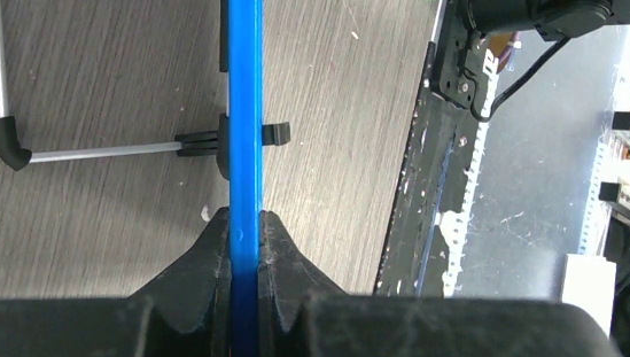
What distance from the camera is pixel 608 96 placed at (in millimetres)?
813

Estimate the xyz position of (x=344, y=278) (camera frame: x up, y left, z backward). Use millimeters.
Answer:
(-81, -23, -415)

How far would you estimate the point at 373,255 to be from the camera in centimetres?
44.0

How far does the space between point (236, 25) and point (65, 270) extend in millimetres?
211

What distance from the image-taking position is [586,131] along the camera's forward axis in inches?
30.00

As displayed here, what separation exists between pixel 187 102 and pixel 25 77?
0.09m

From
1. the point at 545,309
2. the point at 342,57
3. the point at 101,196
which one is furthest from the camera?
the point at 342,57

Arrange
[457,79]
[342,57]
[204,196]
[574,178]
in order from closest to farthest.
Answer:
[204,196] → [342,57] → [457,79] → [574,178]

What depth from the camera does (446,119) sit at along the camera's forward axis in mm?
494

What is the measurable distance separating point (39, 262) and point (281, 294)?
0.21 m

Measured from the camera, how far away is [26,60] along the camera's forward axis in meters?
0.22

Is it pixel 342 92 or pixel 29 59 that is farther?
pixel 342 92

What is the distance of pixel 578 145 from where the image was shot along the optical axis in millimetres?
744

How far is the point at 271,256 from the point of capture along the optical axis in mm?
102

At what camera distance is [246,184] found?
95 mm

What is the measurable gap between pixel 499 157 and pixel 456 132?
0.326ft

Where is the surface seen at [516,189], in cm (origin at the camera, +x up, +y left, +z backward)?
(-1.3, -23.5, -61.8)

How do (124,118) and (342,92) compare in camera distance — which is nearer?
(124,118)

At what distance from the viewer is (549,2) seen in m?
0.43

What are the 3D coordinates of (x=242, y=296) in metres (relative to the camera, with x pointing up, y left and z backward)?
(-0.021, 0.013, -0.087)

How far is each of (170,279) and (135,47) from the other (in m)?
0.21

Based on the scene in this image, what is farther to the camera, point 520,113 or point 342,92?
point 520,113

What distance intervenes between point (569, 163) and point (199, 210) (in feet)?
1.96
